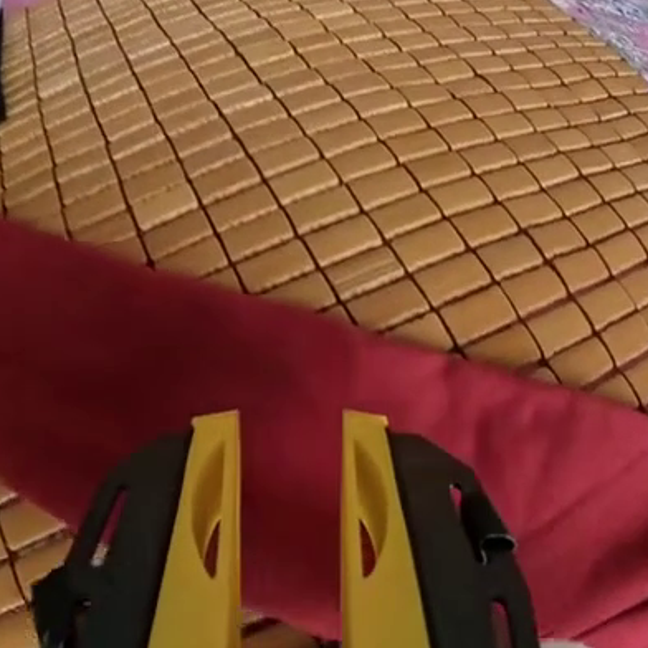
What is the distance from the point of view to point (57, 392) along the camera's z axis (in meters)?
0.178

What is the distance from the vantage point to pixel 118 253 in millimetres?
216

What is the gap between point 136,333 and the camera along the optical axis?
19.0cm

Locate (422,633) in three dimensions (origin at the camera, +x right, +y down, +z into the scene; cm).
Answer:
(1.6, 4.6, 5.9)

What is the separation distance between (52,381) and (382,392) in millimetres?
142

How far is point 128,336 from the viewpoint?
7.45 inches

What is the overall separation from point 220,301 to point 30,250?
11.1 cm

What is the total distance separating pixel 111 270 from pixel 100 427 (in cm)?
7.6

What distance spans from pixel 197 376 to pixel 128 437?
1.47 inches

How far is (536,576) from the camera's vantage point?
0.141m

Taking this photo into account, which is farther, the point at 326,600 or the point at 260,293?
the point at 260,293

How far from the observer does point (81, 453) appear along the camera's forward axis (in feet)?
0.537

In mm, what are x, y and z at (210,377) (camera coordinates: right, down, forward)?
(-45, 21, 181)

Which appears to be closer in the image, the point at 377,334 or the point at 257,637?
the point at 257,637

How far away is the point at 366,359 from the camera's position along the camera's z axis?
0.182 meters

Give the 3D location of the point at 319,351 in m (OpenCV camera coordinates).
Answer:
(-0.002, 0.011, 0.185)

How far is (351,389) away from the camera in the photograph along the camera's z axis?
0.579 feet

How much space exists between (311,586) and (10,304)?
0.622 ft

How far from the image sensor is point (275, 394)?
6.95 inches

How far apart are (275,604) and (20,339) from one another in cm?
16.4
